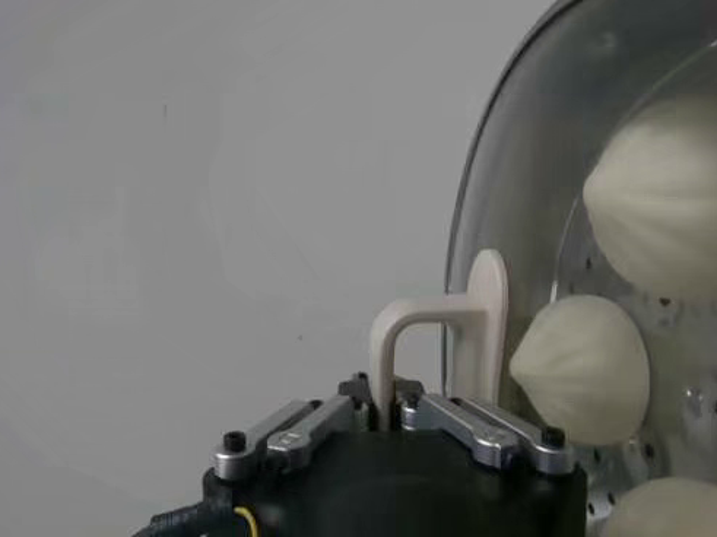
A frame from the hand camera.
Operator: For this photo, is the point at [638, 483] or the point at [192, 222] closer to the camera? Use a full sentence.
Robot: Of the point at [638, 483] and the point at [192, 222], the lower depth value goes to the point at [638, 483].
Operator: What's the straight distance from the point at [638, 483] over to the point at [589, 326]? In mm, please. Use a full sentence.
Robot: The Euclidean distance from the point at [638, 483] to the point at [589, 326] measures 82 millimetres.
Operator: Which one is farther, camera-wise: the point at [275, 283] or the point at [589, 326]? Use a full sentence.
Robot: Ranking the point at [275, 283] and the point at [589, 326] by depth, the farther comes out as the point at [275, 283].
